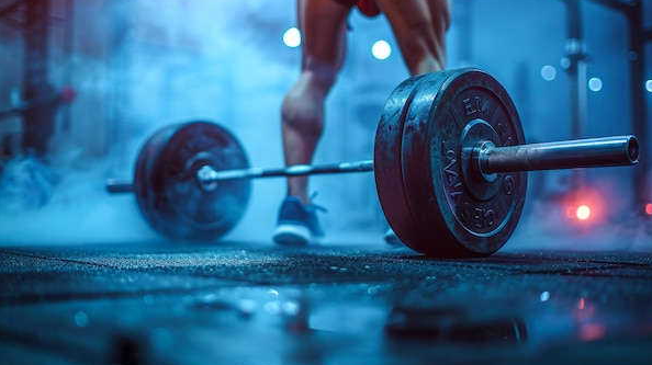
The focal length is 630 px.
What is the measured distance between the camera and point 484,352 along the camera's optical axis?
448 mm

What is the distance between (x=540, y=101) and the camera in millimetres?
5021

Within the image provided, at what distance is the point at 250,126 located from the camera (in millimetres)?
3992

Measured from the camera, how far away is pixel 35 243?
1.98 meters

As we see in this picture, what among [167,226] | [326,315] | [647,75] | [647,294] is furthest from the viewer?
[647,75]

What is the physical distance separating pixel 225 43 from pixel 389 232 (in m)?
2.14

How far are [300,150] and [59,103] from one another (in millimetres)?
2413

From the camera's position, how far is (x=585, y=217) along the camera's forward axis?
415 cm

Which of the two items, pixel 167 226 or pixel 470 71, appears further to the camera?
pixel 167 226

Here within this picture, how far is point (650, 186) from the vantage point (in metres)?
4.24

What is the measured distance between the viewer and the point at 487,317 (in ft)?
1.91

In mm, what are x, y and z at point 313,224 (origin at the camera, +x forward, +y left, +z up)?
(1974, 39, -130)

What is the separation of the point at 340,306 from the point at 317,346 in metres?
0.19

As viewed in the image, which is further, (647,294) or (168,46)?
(168,46)

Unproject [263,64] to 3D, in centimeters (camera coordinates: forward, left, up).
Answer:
(390, 38, 73)

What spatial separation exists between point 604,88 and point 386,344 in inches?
187

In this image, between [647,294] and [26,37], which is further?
[26,37]

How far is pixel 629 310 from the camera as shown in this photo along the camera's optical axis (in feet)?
2.03

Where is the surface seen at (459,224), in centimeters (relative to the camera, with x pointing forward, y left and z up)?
(126, -26, -8)

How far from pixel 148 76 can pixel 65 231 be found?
1328 mm

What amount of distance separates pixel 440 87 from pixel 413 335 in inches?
31.2

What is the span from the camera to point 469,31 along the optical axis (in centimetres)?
440

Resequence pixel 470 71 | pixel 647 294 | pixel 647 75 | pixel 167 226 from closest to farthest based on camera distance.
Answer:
pixel 647 294, pixel 470 71, pixel 167 226, pixel 647 75
